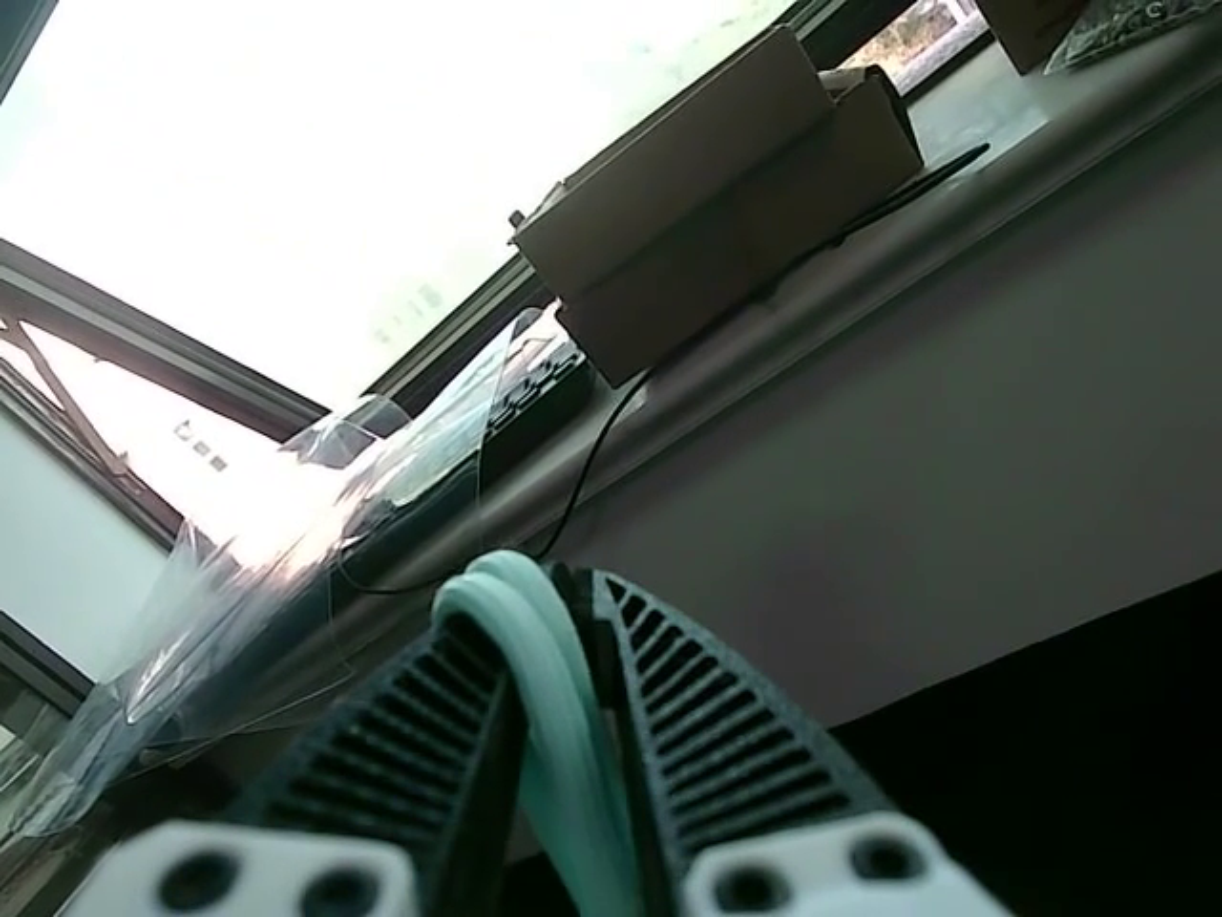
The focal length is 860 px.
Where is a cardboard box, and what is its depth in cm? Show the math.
Position in the image: (749, 172)
Edge pixels: (557, 311), (882, 73)
Span in the image = sqrt((882 - 557)**2 + (311 - 73)**2) = 403 px
Actual span ~ 17.2 cm
Depth = focal length * actual span / span in the image = 860 * 17.2 / 403 = 36.7 cm
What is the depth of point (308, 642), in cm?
53.3
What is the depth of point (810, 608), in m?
0.484
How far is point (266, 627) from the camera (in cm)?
54.0
